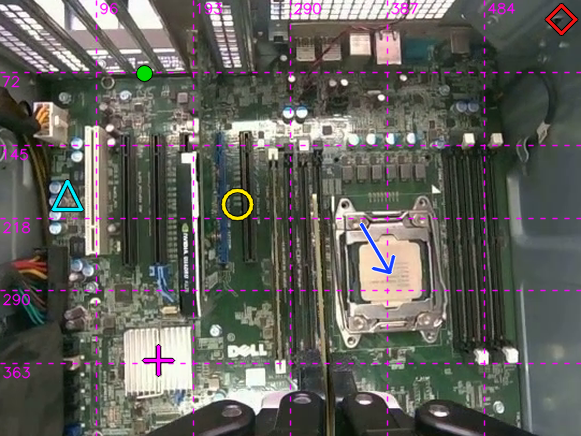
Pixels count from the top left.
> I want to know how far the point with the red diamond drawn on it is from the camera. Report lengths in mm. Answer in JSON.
{"result_mm": 220}
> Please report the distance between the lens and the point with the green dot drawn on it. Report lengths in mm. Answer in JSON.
{"result_mm": 294}
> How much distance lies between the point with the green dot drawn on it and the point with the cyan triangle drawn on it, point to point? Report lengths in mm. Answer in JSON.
{"result_mm": 98}
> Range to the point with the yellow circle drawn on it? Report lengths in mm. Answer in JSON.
{"result_mm": 297}
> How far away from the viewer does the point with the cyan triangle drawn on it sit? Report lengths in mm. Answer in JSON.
{"result_mm": 289}
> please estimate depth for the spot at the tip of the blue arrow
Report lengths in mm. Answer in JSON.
{"result_mm": 291}
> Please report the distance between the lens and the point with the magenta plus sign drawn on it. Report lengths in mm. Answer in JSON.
{"result_mm": 282}
